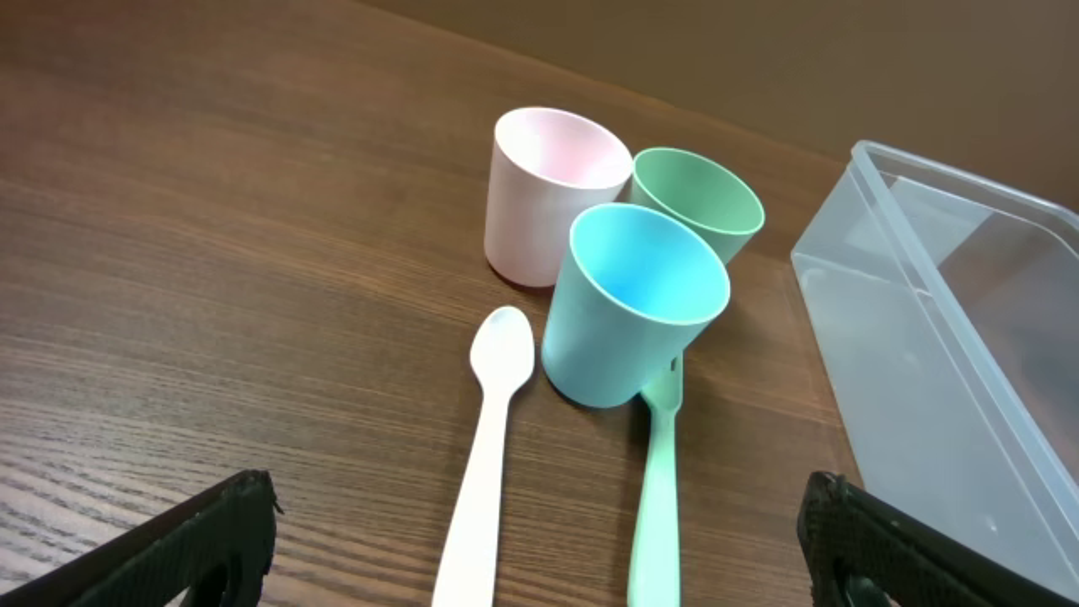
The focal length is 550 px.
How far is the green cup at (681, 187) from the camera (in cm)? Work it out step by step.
Actual size ≈ 7.8 cm
Edge pixels: (635, 157), (752, 233)
Size in the image = √((752 - 635)² + (233 - 157)²) = 140 px
Depth = focal length × actual size / size in the image = 550 × 7.8 / 140 = 30.6 cm
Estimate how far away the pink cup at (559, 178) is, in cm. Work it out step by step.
Actual size ≈ 9.9 cm
Edge pixels: (548, 284), (567, 112)
Size in the image = √((567 - 548)² + (284 - 112)²) = 173 px
Depth = focal length × actual size / size in the image = 550 × 9.9 / 173 = 31.5 cm
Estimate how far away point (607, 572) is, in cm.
22.6
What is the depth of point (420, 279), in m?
0.310
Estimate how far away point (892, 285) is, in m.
0.304
